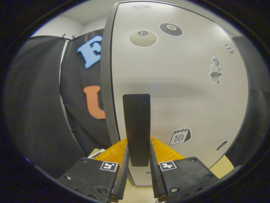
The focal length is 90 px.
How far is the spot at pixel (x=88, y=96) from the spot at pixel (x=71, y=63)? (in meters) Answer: 0.44 meters
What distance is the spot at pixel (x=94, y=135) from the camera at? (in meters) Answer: 0.67 meters
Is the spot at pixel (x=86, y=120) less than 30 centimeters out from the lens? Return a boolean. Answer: false
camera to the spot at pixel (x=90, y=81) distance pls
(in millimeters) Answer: 639 millimeters
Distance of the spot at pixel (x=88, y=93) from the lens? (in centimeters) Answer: 65 centimeters
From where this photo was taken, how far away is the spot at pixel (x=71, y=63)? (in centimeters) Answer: 62 centimeters
